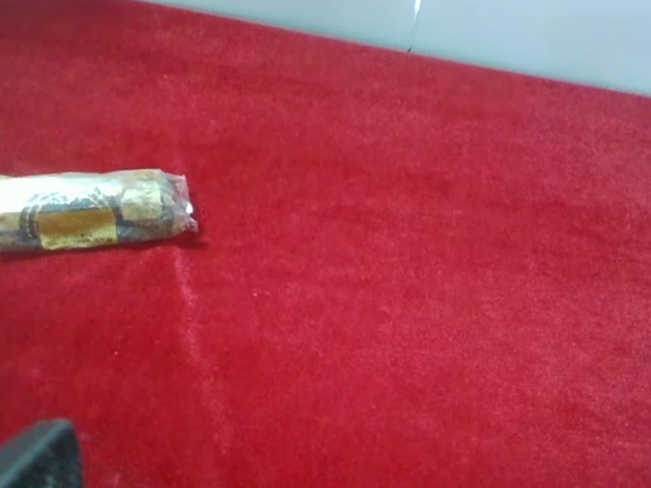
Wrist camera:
pixel (x=216, y=34) depth beyond pixel (x=188, y=418): 24 cm
distance from camera to pixel (x=399, y=255): 50 cm
lens-to-pixel (x=367, y=354) distance: 45 cm
more remote of pixel (x=529, y=454) and pixel (x=207, y=199): pixel (x=207, y=199)
depth at pixel (x=432, y=139): 59 cm
straight-line distance pixel (x=188, y=418) to pixel (x=367, y=354): 11 cm
distance between pixel (x=399, y=255) and pixel (x=432, y=139): 12 cm
